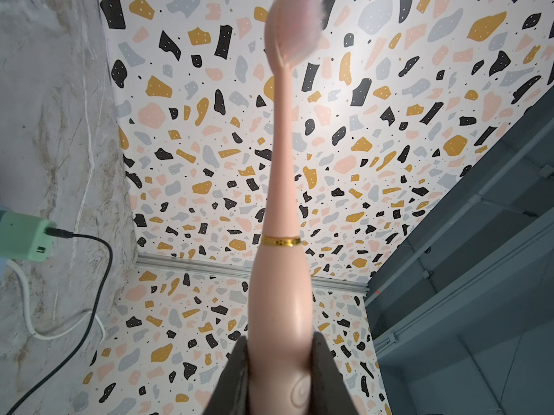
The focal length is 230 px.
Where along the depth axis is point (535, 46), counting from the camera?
About 50.1 centimetres from the camera.
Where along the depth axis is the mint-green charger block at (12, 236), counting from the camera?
About 21.5 centimetres from the camera.
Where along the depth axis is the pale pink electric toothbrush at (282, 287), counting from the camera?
About 7.5 centimetres from the camera.
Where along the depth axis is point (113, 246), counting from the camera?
About 57.3 centimetres from the camera.
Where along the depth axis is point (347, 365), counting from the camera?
About 84.7 centimetres from the camera.
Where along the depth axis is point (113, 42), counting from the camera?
About 44.7 centimetres from the camera.
